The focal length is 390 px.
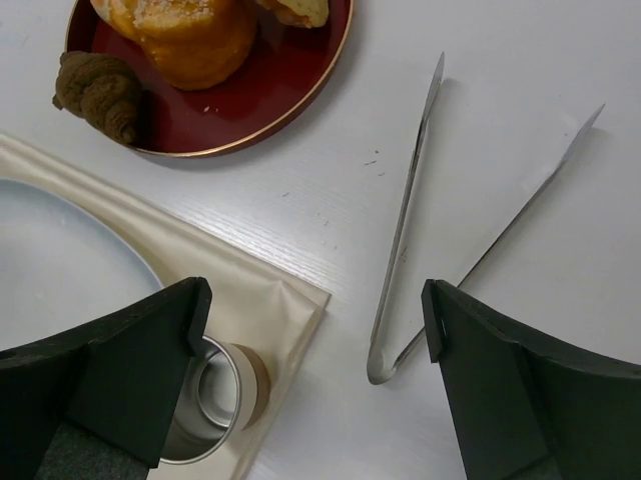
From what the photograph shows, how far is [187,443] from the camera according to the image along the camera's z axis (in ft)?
0.834

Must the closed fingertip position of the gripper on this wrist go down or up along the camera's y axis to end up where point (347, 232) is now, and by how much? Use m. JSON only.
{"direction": "up", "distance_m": 0.023}

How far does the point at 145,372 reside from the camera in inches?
4.19

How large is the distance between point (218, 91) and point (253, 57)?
4.9 cm

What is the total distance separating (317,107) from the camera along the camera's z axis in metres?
0.368

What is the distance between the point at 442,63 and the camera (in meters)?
0.356

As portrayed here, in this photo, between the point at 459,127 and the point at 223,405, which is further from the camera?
the point at 459,127

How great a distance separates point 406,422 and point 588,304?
16.4 centimetres

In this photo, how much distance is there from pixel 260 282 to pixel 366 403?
5.02 inches

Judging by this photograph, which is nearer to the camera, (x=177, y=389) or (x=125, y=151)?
(x=177, y=389)

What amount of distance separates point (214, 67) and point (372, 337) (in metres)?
0.284

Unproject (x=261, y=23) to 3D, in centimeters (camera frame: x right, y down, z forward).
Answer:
(-6.8, -21.7, 39.5)

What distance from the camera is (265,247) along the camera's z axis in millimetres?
346

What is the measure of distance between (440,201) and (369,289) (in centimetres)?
9.5

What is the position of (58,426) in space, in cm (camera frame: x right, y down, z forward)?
(-5.1, 3.6, 7.3)

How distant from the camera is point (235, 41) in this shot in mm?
364

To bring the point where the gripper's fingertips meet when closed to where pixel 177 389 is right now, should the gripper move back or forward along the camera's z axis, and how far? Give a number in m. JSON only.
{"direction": "back", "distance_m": 0.021}

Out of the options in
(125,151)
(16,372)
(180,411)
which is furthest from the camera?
(125,151)

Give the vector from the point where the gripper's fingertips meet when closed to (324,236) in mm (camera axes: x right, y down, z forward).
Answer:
(1, -20, 190)

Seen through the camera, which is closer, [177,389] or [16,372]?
[16,372]

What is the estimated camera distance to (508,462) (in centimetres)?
8.5

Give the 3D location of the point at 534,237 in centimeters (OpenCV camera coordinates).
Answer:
(16.3, 0.0, 31.1)

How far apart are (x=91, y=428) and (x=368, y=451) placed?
10.19 inches

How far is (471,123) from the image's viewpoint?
340 mm

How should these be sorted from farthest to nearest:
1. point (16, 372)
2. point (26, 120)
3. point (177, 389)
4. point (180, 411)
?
point (26, 120)
point (180, 411)
point (177, 389)
point (16, 372)

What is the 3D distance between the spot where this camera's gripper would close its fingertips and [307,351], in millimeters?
186

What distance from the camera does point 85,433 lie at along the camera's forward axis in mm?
81
